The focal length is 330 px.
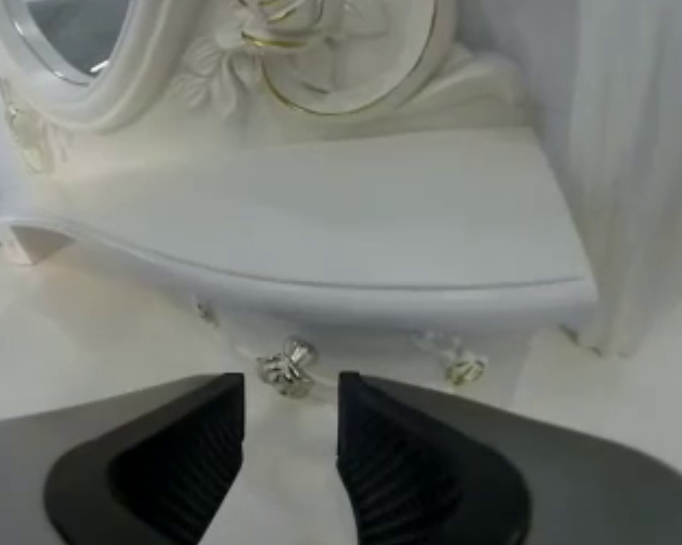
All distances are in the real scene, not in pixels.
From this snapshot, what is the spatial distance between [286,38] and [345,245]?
0.129 m

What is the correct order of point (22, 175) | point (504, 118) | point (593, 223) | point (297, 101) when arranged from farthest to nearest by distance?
point (22, 175) > point (297, 101) > point (504, 118) > point (593, 223)

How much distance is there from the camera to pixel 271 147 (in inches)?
8.48

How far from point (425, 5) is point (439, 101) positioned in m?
0.050

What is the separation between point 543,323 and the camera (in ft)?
0.261

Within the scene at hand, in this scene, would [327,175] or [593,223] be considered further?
[327,175]

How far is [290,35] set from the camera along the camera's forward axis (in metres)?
0.149

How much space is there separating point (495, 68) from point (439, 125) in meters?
0.043

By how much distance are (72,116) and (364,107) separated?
33.1 cm

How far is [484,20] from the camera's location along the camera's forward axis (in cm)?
14.6

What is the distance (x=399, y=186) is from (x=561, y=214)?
6.2 centimetres

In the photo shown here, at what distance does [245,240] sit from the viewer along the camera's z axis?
122mm

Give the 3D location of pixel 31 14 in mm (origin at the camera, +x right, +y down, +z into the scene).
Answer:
(-428, -349, 248)

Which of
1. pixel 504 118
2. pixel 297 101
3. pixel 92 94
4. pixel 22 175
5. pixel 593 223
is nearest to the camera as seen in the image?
pixel 593 223

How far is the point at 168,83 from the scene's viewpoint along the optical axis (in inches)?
8.38

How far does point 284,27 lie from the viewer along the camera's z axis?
5.61 inches

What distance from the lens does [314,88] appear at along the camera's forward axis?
0.176m

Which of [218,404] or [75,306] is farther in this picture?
[75,306]

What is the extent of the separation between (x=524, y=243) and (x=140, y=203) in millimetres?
211

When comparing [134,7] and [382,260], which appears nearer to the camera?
[382,260]

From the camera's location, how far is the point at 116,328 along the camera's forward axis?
24.0 cm

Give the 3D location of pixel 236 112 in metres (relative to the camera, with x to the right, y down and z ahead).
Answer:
(-0.074, -0.114, 0.208)

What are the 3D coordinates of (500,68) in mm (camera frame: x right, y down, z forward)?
(85, -100, 143)
